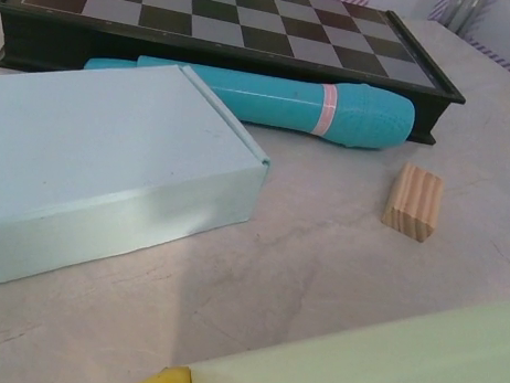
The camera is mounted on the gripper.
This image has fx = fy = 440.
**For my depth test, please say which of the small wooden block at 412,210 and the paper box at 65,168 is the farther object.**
The small wooden block.

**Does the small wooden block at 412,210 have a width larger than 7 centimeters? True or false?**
False.

